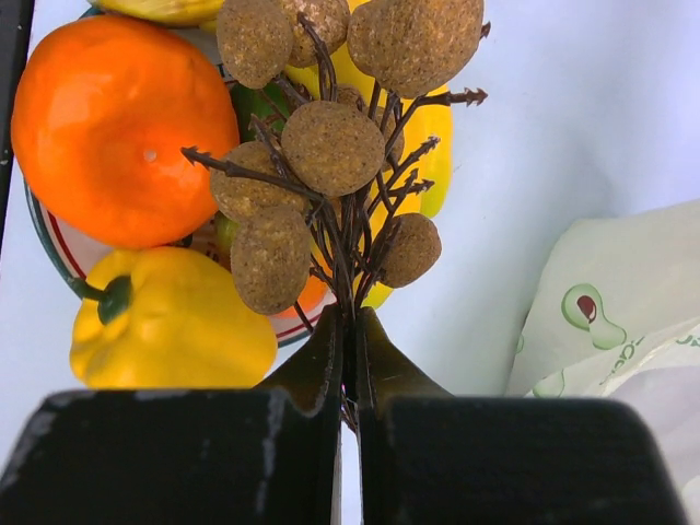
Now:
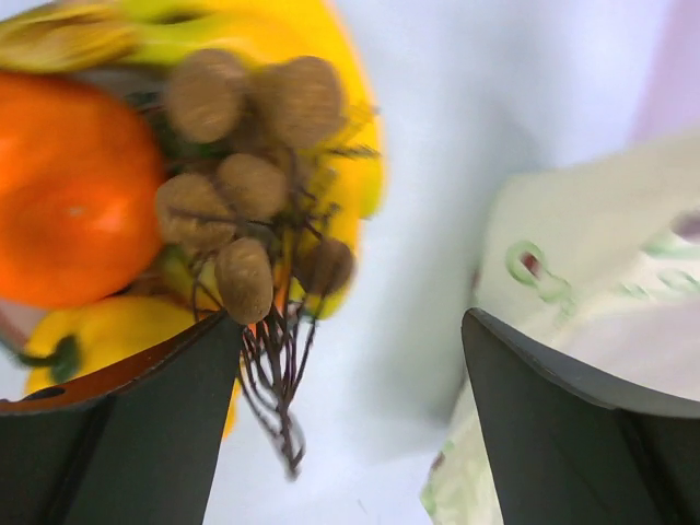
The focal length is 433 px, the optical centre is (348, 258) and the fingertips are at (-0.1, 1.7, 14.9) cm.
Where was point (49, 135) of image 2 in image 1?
[142, 76]
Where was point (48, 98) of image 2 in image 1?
[147, 42]
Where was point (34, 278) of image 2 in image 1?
[102, 213]
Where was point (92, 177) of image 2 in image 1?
[173, 125]
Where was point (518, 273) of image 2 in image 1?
[573, 317]
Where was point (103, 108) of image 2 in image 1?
[192, 61]
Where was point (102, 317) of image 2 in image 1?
[156, 263]
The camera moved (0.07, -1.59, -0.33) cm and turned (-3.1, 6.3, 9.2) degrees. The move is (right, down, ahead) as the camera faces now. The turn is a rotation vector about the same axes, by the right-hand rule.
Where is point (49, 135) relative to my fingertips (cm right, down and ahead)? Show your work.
Same point in image 1: (142, 76)
Lens distortion: small
With the camera's turn undone = (142, 76) rotated by (3.1, -6.3, -9.2) degrees = (43, 78)
Shift in y = 78 − 135 = -57 px
Pixels from centre = 78 − 258 = -180 px
Depth = (focal length × move down − pixels from centre × move ahead) ÷ shift = (433 × (-1.59) − (-180) × (-0.33)) ÷ (-57) = (-688.47 − 59.4) ÷ (-57) = -747.87 ÷ (-57) = 13.1 cm
Right of the camera = (x − centre x) × depth ÷ focal length = (49 − 348) × 13.1 ÷ 433 = -9.0 cm
Down from the camera = (y − centre y) × depth ÷ focal length = (135 − 258) × 13.1 ÷ 433 = -3.7 cm
Offset = (right, down, depth) − fingertips = (-9.0, -3.7, 13.1) − (-0.1, 1.7, 14.9) = (-8.9, -5.4, -1.8) cm
Between the fingers? no
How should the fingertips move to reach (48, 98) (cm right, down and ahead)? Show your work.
Same point in image 1: (147, 42)
Lens distortion: small
With the camera's turn undone = (147, 42) rotated by (3.1, -6.3, -9.2) degrees = (41, 39)
Shift in y = 39 − 98 = -59 px
Pixels from centre = 39 − 258 = -219 px
Depth = (focal length × move down − pixels from centre × move ahead) ÷ shift = (433 × (-1.59) − (-219) × (-0.33)) ÷ (-59) = (-688.47 − 72.27) ÷ (-59) = -760.74 ÷ (-59) = 12.9 cm
Right of the camera = (x − centre x) × depth ÷ focal length = (48 − 348) × 12.9 ÷ 433 = -8.9 cm
Down from the camera = (y − centre y) × depth ÷ focal length = (98 − 258) × 12.9 ÷ 433 = -4.8 cm
Offset = (right, down, depth) − fingertips = (-8.9, -4.8, 12.9) − (-0.1, 1.7, 14.9) = (-8.8, -6.5, -2.0) cm
Between the fingers? no
